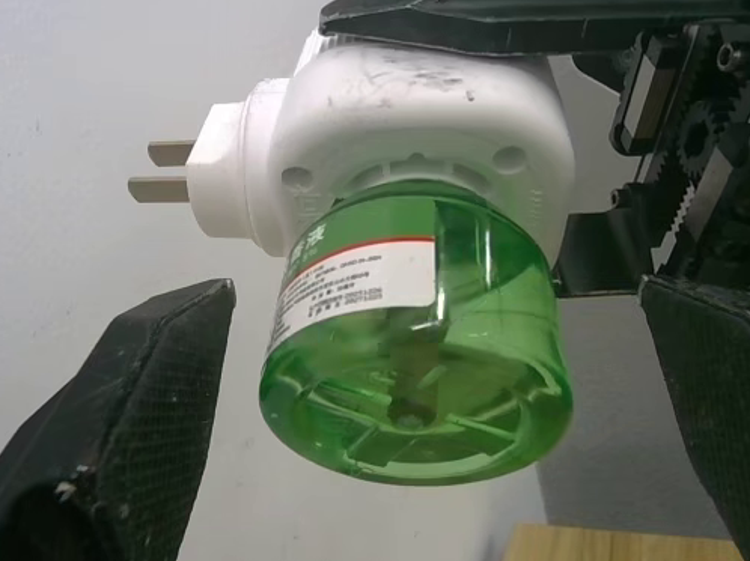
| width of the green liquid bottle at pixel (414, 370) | 41 mm |
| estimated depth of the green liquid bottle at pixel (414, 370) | 80 mm |
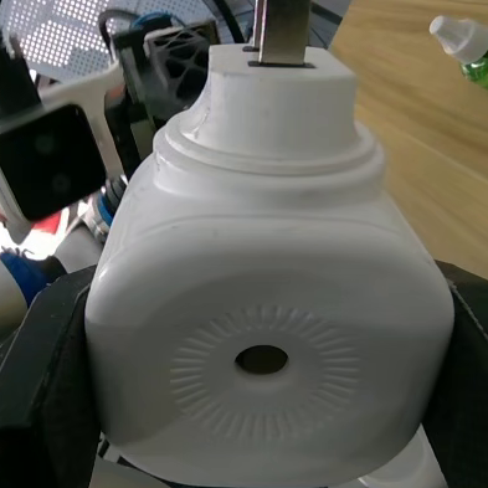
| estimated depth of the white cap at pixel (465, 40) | 346 mm |
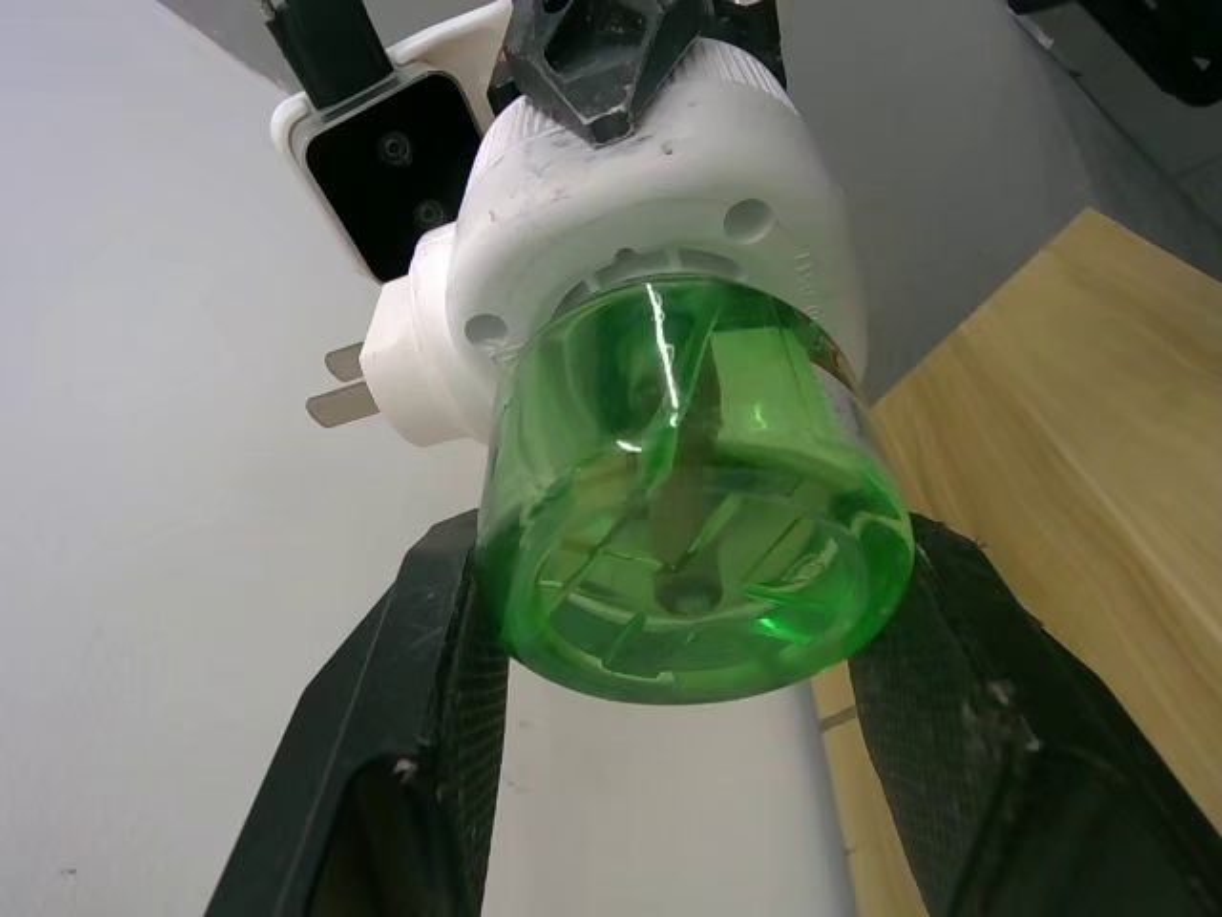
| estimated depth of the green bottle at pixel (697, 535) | 73 mm |
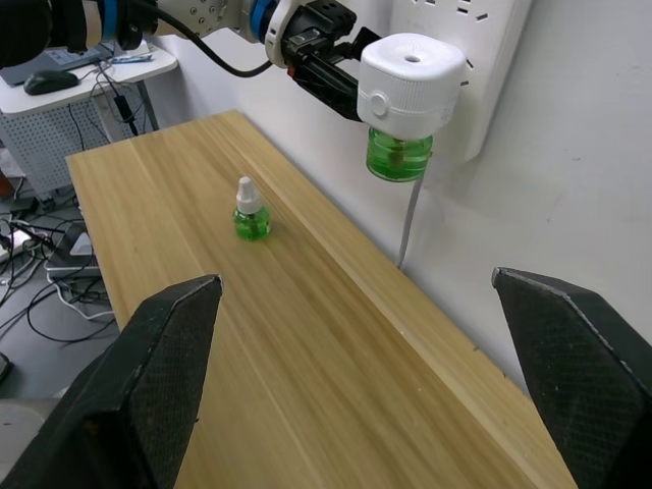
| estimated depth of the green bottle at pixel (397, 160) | 288 mm |
